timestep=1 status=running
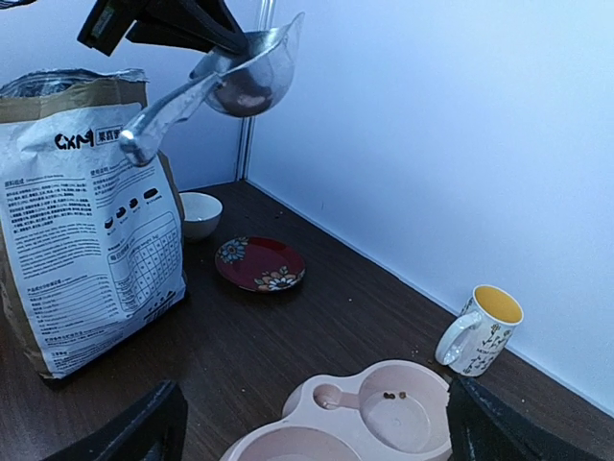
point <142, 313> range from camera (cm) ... 34.5
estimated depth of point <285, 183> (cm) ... 84.0
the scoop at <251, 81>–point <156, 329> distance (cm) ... 37.6
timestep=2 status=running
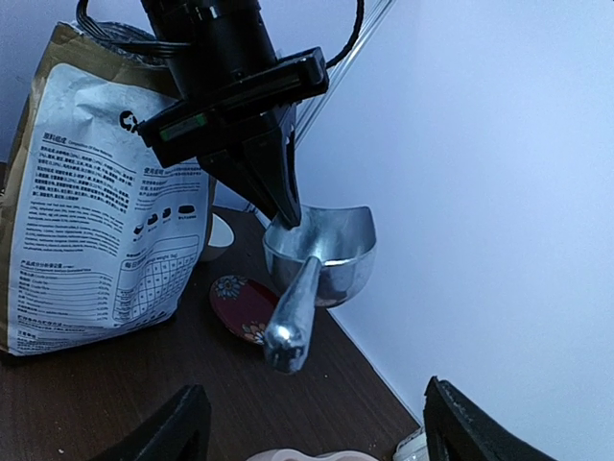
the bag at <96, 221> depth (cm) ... 23.6
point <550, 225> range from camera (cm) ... 45.9
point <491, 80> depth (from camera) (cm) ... 55.2
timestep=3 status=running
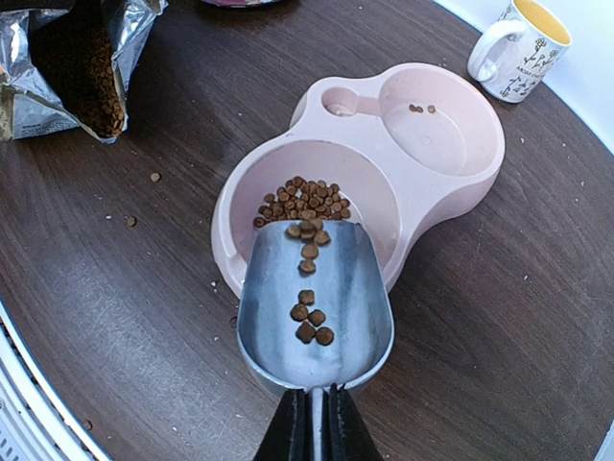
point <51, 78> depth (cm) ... 24.0
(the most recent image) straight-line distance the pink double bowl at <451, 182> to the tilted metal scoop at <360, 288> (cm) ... 15.9
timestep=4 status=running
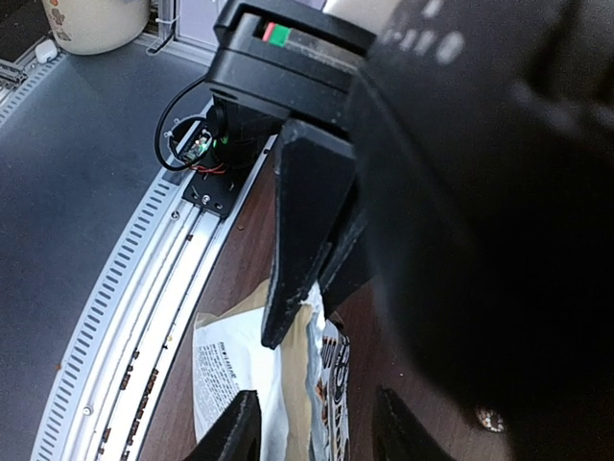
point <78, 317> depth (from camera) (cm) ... 31.7
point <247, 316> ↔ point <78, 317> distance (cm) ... 31.7
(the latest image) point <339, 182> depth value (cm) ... 7.9
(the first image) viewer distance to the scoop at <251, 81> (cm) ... 14.5
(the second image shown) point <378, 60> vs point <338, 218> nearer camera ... point <338, 218>
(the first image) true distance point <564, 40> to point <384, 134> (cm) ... 39.0
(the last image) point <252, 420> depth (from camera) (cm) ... 8.4
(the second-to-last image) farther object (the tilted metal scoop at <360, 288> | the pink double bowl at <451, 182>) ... pink double bowl
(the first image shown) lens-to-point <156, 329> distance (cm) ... 39.7
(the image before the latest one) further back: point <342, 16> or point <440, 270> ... point <342, 16>
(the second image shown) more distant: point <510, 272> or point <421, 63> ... point <421, 63>
